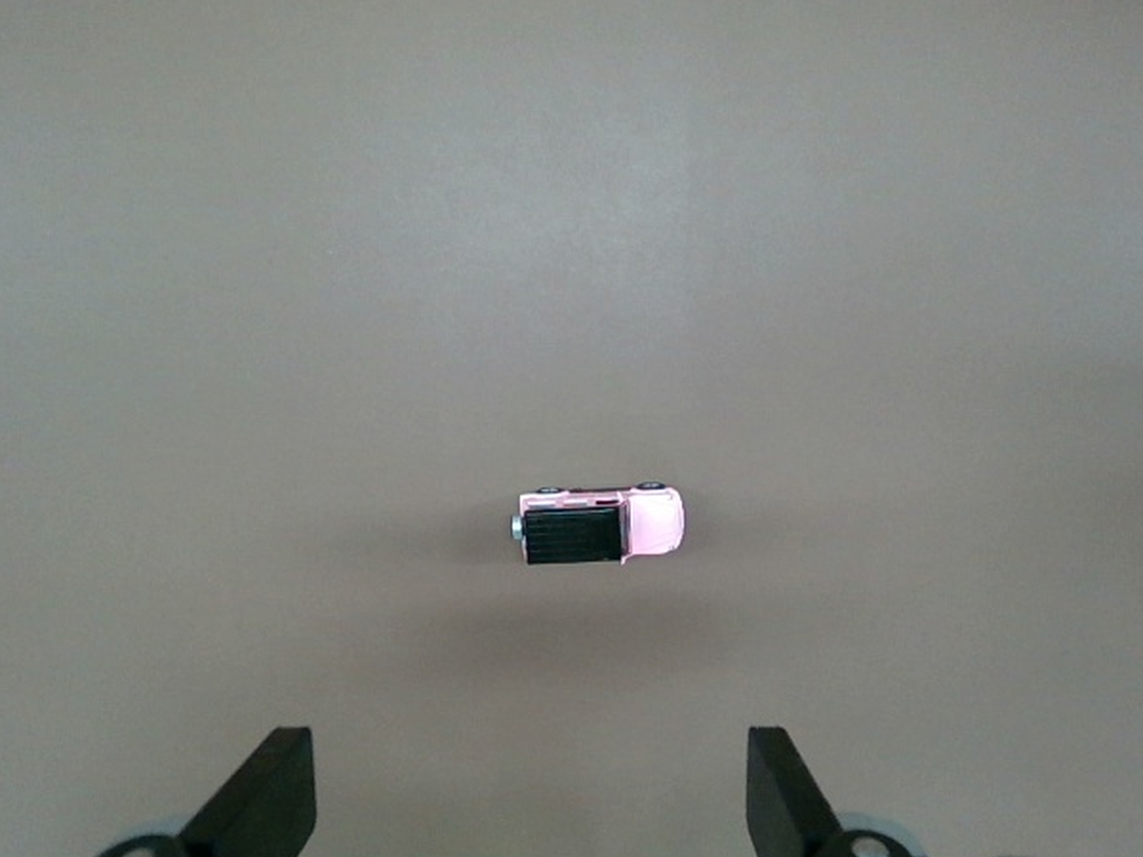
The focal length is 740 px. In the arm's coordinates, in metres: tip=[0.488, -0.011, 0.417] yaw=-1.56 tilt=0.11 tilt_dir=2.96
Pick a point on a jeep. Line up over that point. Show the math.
Jeep: at (601, 524)
Going straight down, the gripper lands at: (577, 436)
Offset right in the image ≈ 0.017 m
Offset up in the image ≈ -0.056 m
Image right, in the arm's axes = (cos(yaw), sin(yaw)) = (cos(-1.56), sin(-1.56)) = (0.011, -1.000)
Image up, in the arm's axes = (-sin(yaw), cos(yaw)) = (1.000, 0.011)
Move = offset right × image right + offset up × image up = 0.017 × (0.011, -1.000) + (-0.056) × (1.000, 0.011) = (-0.056, -0.018) m
Target = tip + move = (0.488, -0.011) + (-0.056, -0.018) = (0.432, -0.029) m
Length of the move = √((-0.056)² + (-0.018)²) = 0.059 m
Lined up to begin with (within 0.02 m)? 0.059 ≥ 0.02, so no
